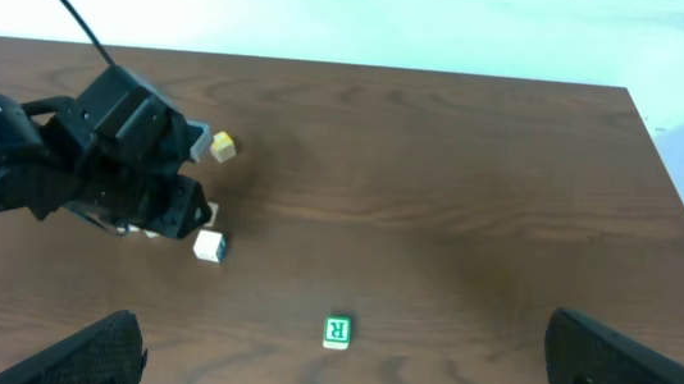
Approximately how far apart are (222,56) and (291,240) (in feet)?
1.353

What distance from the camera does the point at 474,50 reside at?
30.31 inches

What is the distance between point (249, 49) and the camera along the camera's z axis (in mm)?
797

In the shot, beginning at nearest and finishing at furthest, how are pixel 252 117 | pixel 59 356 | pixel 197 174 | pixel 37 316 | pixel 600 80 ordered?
pixel 59 356 < pixel 37 316 < pixel 197 174 < pixel 252 117 < pixel 600 80

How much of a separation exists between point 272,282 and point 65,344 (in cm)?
48.4

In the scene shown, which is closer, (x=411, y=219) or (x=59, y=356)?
(x=59, y=356)

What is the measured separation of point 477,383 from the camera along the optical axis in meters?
0.496

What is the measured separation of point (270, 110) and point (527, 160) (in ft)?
1.440

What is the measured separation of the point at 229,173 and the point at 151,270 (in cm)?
18.1

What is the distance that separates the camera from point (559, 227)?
2.040ft

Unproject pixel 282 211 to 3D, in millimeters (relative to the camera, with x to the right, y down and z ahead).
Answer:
(-87, 29, 608)

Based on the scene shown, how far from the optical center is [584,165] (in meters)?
0.691

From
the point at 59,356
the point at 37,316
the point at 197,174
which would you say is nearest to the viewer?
the point at 59,356

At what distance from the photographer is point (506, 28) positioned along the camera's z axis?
73.1 cm

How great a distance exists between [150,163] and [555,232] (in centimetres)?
55.4

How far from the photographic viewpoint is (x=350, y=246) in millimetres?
585

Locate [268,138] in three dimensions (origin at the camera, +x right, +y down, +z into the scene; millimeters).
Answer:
(-121, -87, 682)

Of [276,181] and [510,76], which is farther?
[510,76]

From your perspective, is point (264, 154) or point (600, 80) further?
point (600, 80)

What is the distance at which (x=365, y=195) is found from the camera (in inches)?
24.90

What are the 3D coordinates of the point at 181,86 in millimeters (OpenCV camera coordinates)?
(-287, -189, 735)

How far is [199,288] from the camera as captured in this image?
0.538 meters

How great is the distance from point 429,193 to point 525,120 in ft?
0.826
